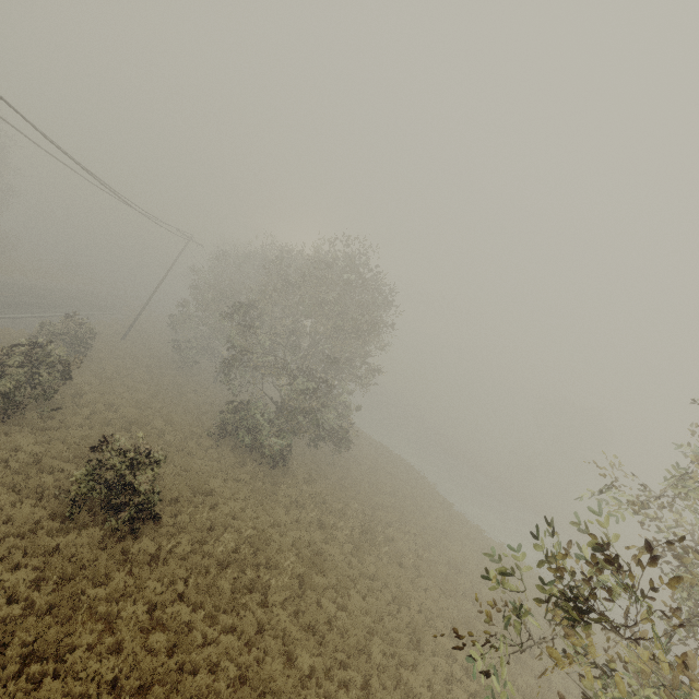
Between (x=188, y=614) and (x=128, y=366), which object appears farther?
(x=128, y=366)

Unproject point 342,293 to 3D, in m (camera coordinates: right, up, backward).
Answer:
(-0.45, 3.58, -22.22)

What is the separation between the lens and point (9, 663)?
6863 mm

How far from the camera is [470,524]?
28328 millimetres

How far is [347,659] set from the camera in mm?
10977

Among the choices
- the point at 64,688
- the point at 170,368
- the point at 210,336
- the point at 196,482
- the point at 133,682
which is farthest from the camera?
the point at 210,336

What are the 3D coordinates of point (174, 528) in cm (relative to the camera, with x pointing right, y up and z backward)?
(-614, -625, -1223)

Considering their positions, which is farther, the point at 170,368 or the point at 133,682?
the point at 170,368

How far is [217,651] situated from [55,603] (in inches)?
161

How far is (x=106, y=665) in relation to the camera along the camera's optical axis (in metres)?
7.34

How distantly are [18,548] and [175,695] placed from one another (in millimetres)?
5702

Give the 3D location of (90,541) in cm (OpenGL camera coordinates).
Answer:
(-769, -569, -1037)

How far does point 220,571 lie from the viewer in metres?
12.0

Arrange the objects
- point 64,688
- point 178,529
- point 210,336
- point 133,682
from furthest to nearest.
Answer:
point 210,336 > point 178,529 > point 133,682 > point 64,688

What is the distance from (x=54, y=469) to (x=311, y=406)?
11516 millimetres

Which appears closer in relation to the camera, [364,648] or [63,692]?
[63,692]
